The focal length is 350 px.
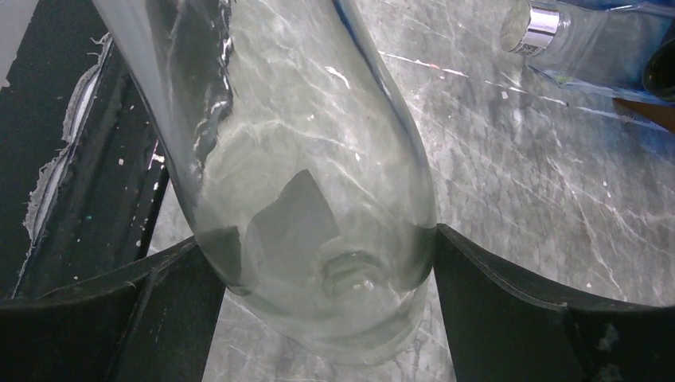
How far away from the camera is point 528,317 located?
6.7 cm

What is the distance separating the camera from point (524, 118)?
12.17 inches

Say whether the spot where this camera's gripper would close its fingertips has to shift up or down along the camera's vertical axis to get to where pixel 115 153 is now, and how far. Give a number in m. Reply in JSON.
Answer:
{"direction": "up", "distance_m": 0.044}

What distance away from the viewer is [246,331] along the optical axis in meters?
0.236

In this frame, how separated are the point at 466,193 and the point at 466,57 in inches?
4.95

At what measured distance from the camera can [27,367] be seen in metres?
0.057

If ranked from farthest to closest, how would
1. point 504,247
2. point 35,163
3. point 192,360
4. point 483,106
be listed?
1. point 483,106
2. point 504,247
3. point 35,163
4. point 192,360

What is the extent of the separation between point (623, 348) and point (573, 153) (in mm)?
317

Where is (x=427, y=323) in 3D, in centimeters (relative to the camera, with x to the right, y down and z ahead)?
(6.3, 10.1, 25.9)

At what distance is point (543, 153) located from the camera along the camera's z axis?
12.03 inches

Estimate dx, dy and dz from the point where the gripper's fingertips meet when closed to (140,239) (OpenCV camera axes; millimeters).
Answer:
(-133, 15, 86)

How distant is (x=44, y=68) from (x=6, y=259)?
0.133 metres

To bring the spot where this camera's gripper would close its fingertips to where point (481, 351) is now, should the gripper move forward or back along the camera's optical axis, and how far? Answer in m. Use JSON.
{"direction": "back", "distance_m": 0.057}

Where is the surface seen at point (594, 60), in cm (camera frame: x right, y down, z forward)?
(17.5, -9.0, 23.8)

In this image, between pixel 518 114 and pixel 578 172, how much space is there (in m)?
0.075

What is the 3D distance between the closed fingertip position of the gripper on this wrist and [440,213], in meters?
0.153

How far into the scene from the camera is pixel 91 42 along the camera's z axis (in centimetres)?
25.1

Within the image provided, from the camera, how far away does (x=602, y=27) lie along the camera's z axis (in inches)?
8.88

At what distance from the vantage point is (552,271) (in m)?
0.285

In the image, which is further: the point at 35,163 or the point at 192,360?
the point at 35,163

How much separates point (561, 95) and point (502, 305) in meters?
0.317

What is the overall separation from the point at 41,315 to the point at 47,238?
221 millimetres

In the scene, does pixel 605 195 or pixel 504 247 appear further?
pixel 605 195

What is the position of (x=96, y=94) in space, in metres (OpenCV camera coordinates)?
(-0.178, -0.068, 0.246)

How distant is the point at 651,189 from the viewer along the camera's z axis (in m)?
0.319

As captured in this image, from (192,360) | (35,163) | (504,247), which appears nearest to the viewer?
(192,360)

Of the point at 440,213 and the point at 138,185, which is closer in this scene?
the point at 138,185
